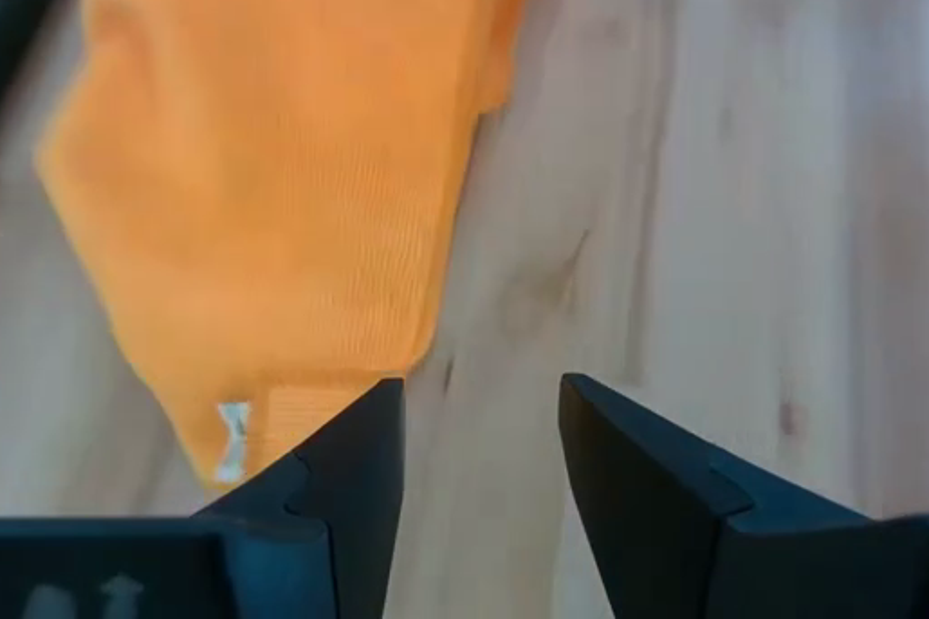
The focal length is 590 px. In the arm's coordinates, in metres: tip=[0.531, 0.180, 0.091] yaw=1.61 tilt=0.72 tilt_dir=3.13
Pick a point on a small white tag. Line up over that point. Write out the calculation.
Small white tag: pixel (233, 410)
Spot straight below the gripper: (447, 453)
Gap right in the picture ≈ -0.064 m
Gap up in the picture ≈ 0.010 m
Picture right, in the arm's axes = (cos(yaw), sin(yaw)) = (cos(1.61), sin(1.61)) = (-0.039, 0.999)
Picture up, in the arm's axes = (-sin(yaw), cos(yaw)) = (-0.999, -0.039)
Move = gap right × picture right + gap up × picture up = -0.064 × (-0.039, 0.999) + 0.010 × (-0.999, -0.039) = (-0.007, -0.064) m
Target = tip + move = (0.531, 0.180) + (-0.007, -0.064) = (0.524, 0.116) m
Distance to move = √((-0.007)² + (-0.064)²) = 0.064 m
Lined up before moving (within 0.02 m)? 0.064 ≥ 0.02, so no
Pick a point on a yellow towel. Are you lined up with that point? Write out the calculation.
Yellow towel: pixel (253, 152)
Spot straight below the gripper: (447, 453)
Gap right in the picture ≈ -0.065 m
Gap up in the picture ≈ 0.094 m
Picture right, in the arm's axes = (cos(yaw), sin(yaw)) = (cos(1.61), sin(1.61)) = (-0.039, 0.999)
Picture up, in the arm's axes = (-sin(yaw), cos(yaw)) = (-0.999, -0.039)
Move = gap right × picture right + gap up × picture up = -0.065 × (-0.039, 0.999) + 0.094 × (-0.999, -0.039) = (-0.091, -0.069) m
Target = tip + move = (0.531, 0.180) + (-0.091, -0.069) = (0.440, 0.111) m
Distance to move = √((-0.091)² + (-0.069)²) = 0.114 m
Lined up (within 0.02 m)? 0.114 ≥ 0.02, so no
